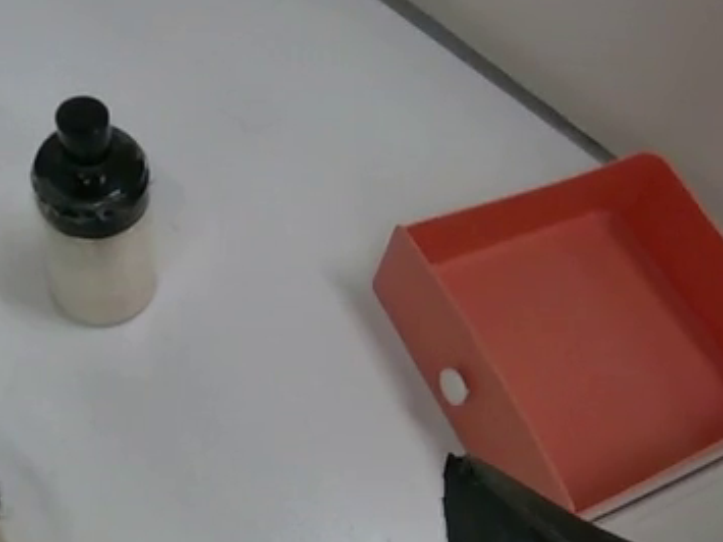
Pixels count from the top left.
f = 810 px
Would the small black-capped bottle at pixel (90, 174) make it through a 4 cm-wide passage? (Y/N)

N

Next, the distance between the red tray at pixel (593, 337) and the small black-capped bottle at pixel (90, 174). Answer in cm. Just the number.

32.7

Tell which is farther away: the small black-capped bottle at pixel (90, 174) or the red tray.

red tray

